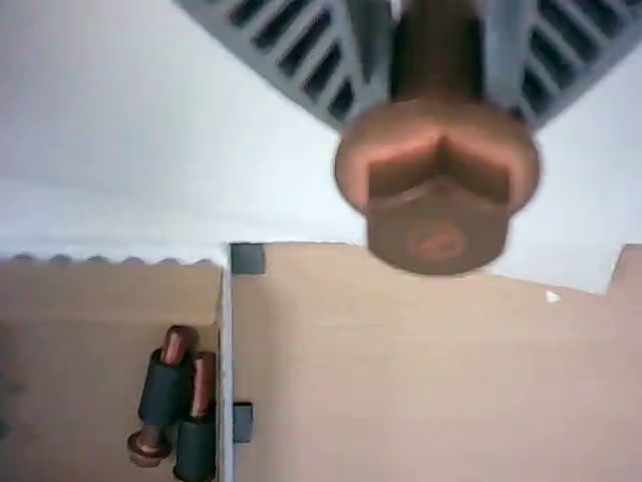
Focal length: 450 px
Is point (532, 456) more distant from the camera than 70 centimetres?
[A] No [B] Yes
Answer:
[A] No
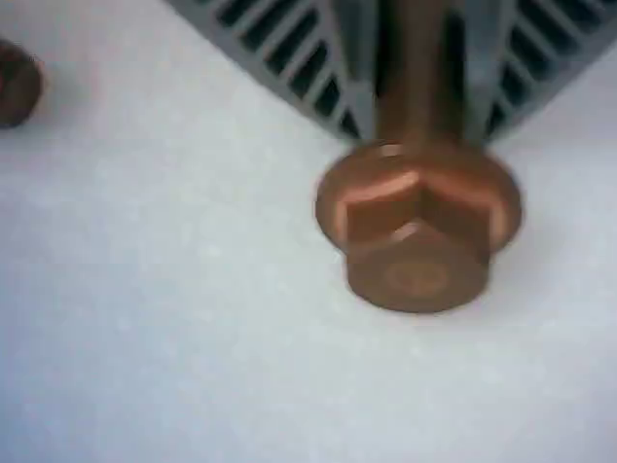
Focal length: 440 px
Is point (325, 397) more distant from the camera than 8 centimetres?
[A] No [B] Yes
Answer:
[B] Yes
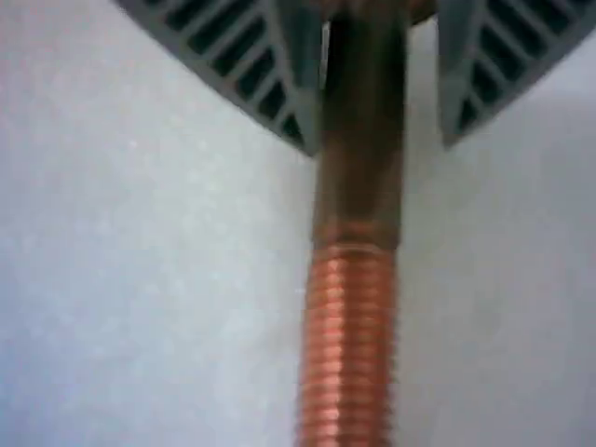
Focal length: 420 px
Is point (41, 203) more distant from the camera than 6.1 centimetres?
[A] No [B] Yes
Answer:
[B] Yes
